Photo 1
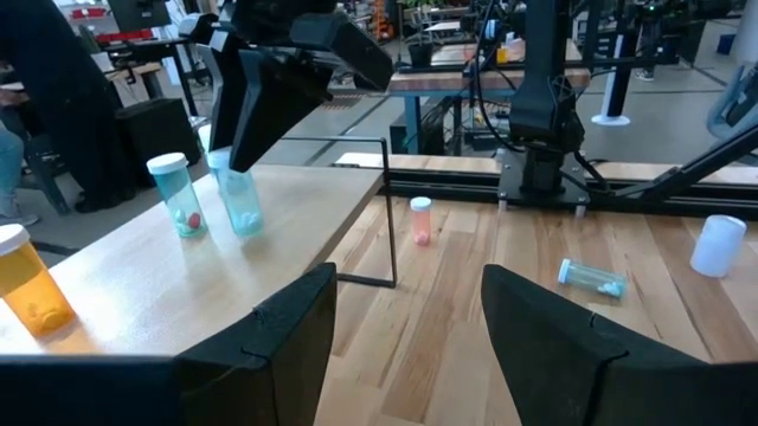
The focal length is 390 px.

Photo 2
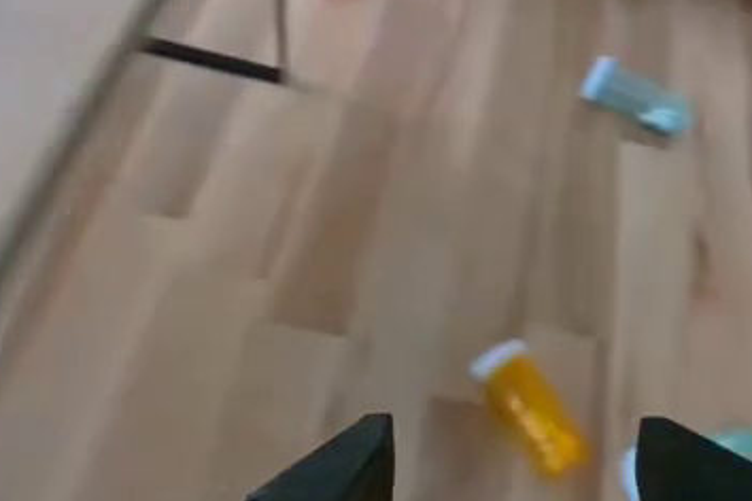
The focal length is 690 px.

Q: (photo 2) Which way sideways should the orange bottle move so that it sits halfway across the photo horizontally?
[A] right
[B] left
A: [B] left
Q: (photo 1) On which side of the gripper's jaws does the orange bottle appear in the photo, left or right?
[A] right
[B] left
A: [B] left
